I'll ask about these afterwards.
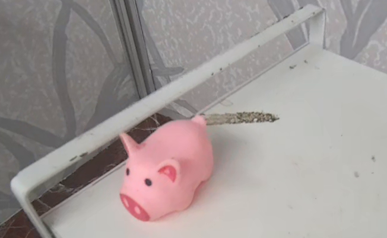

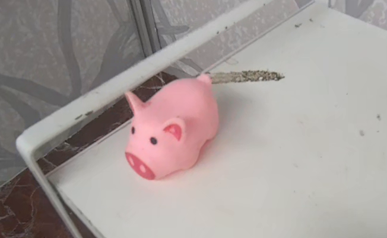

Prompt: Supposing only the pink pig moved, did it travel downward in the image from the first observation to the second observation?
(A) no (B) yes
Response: A

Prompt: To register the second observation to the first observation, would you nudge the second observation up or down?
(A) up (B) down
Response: B

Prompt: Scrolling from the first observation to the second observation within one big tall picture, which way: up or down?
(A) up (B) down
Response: B

